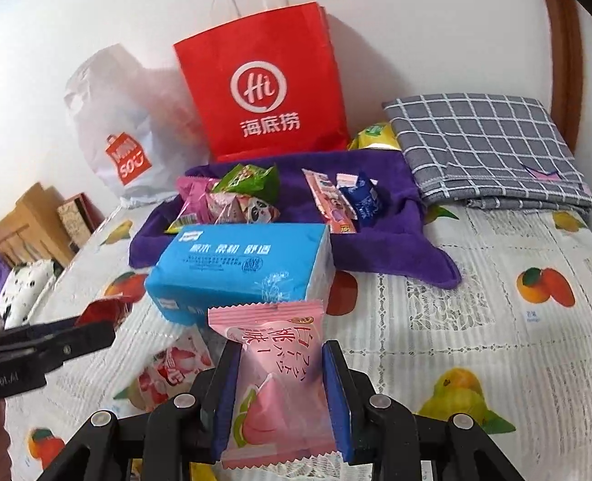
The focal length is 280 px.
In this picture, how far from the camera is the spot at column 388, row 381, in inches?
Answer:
6.9 inches
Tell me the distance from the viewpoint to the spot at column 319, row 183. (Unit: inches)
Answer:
13.4 inches
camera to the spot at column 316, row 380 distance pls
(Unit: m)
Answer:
0.104 metres
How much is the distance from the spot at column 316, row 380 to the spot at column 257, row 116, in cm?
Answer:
40.3 centimetres
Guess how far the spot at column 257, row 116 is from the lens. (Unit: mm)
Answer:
410 millimetres
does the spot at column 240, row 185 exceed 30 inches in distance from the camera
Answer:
No
